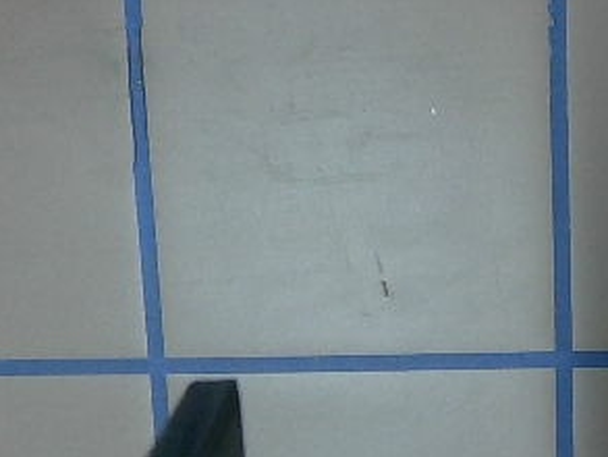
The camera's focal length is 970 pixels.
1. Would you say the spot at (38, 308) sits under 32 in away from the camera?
Yes.
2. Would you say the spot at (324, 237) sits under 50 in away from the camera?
Yes.
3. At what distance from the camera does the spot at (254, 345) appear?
Around 23.0 in.
